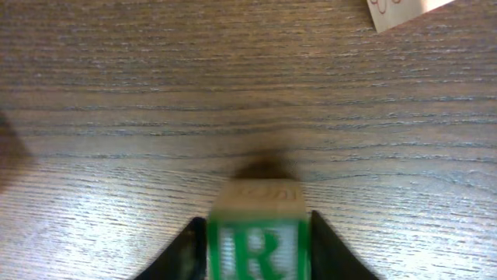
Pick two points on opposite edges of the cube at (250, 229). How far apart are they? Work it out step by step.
Real size ≈ 3.1 cm
Opposite edges: (207, 229), (308, 229)
Apparent size = 308 - 207 = 101 px
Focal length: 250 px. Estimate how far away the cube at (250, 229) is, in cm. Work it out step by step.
Depth = focal length · real size / apparent size = 250 · 3.1 / 101 = 7.7 cm
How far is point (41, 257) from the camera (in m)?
0.131
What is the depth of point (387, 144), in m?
0.098
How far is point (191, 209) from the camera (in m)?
0.115
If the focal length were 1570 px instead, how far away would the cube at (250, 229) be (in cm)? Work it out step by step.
Depth = focal length · real size / apparent size = 1570 · 3.1 / 101 = 48.2 cm
